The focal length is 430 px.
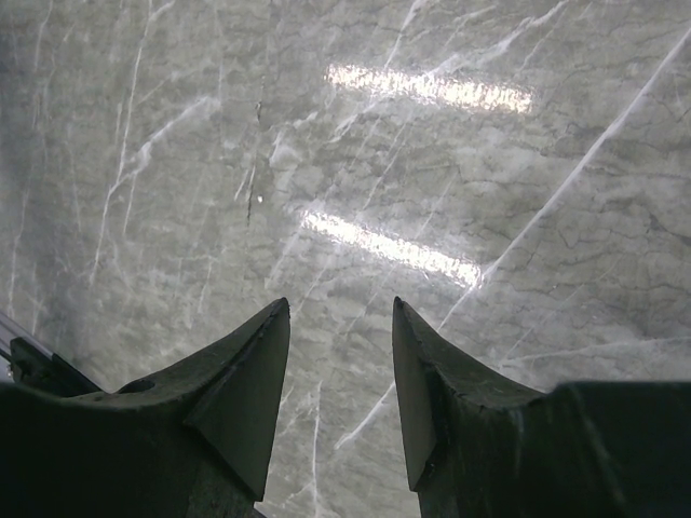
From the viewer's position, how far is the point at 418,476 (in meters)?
0.089

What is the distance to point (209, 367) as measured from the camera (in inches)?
3.41

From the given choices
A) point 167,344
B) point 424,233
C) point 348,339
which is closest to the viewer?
point 424,233

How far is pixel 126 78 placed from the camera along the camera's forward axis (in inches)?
12.72

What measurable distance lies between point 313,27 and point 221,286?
0.607 ft

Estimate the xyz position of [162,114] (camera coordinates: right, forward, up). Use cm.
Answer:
(-14.1, 31.0, 10.4)

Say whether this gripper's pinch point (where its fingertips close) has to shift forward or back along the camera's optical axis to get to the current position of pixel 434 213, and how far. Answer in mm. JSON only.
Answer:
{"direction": "forward", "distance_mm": 69}

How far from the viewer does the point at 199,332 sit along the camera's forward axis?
33.9 centimetres

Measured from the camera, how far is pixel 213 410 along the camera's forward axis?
73mm

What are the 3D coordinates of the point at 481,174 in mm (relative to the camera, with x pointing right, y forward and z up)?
(61, 203, 39)

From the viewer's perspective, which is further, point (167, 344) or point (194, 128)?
point (167, 344)

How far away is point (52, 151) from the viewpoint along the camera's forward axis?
0.401 m

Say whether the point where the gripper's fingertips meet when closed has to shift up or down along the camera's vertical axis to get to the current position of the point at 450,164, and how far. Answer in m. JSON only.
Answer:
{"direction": "up", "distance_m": 0.064}

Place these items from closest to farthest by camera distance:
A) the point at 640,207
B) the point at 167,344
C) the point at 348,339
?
the point at 640,207
the point at 348,339
the point at 167,344

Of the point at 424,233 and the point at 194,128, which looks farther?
the point at 194,128

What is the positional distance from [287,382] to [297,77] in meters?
0.200

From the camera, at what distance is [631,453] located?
3.0 cm

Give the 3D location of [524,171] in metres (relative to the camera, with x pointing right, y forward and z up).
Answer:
(0.078, 0.192, 0.039)

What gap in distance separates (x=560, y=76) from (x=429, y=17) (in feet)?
0.222

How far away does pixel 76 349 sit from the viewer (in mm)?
457

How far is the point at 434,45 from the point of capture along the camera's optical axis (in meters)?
0.202

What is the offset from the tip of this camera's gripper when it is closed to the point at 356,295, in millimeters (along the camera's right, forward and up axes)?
(7, 104, -4)

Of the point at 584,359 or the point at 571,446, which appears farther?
the point at 584,359

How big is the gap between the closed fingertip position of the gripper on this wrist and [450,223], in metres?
0.092

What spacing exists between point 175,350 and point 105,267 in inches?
4.34

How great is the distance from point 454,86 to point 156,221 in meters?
0.254
